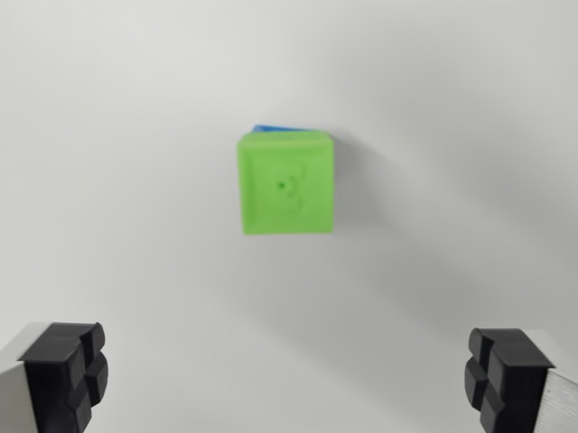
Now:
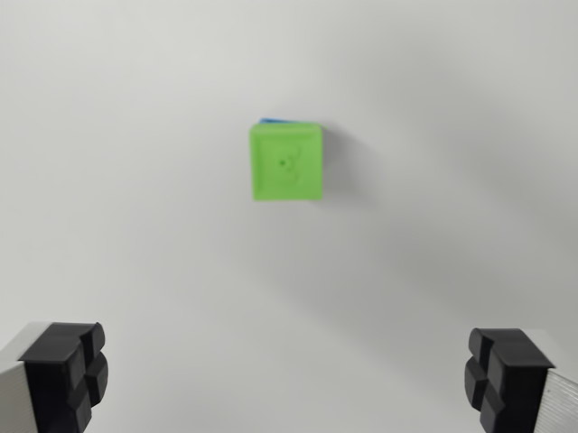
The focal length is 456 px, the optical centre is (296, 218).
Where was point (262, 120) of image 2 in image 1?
[256, 128]
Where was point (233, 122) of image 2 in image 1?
[221, 130]
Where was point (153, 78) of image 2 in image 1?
[122, 76]
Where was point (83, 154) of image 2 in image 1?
[38, 170]
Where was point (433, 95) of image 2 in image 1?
[470, 95]
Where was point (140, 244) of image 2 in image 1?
[110, 277]
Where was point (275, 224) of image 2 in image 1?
[275, 253]
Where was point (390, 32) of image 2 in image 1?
[417, 16]
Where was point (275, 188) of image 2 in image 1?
[273, 219]
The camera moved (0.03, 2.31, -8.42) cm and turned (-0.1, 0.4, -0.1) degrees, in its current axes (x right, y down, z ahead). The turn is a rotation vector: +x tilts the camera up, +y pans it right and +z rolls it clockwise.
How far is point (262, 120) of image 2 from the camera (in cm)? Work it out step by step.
Same point in image 1: (256, 128)
Lens distortion: small
Corrected for the turn = (256, 128) rotated by (0.1, -0.4, 0.1) degrees = (253, 127)
Shift in x = 253 - 262 = -9 px, too small to triangulate
Depth by eye ≈ 43.2 cm
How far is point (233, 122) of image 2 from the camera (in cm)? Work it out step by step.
Same point in image 1: (221, 130)
Lens distortion: small
Corrected for the turn = (221, 130) rotated by (0.1, -0.4, 0.1) degrees = (218, 129)
Shift in x = 218 - 233 = -15 px
Pixels from centre = 218 - 296 = -78 px
Depth = (focal length × move right - pixels from centre × move ahead) / shift = (456 × 0.03 - (-78) × (-8.42)) / (-15) = (13.68 - 656.76) / (-15) = -643.08 / (-15) = 42.9 cm
